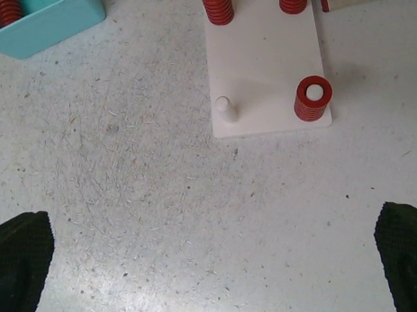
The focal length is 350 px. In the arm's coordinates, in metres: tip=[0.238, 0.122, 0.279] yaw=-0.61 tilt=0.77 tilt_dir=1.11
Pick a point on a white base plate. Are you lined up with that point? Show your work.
White base plate: pixel (264, 60)
Where the gripper would land if lowered vertically: (251, 212)
Error right in the image ≈ 0.020 m
Error up in the image ≈ 0.156 m
Image right, in the arm's axes = (cos(yaw), sin(yaw)) = (cos(-0.61), sin(-0.61)) = (0.820, -0.573)
Image up, in the arm's axes = (-sin(yaw), cos(yaw)) = (0.573, 0.820)
Move = error right × image right + error up × image up = 0.020 × (0.820, -0.573) + 0.156 × (0.573, 0.820) = (0.106, 0.116) m
Target = tip + move = (0.238, 0.122) + (0.106, 0.116) = (0.344, 0.238) m
Length of the move = √(0.106² + 0.116²) = 0.157 m
Lined up (within 0.02 m)? 0.157 ≥ 0.02, so no
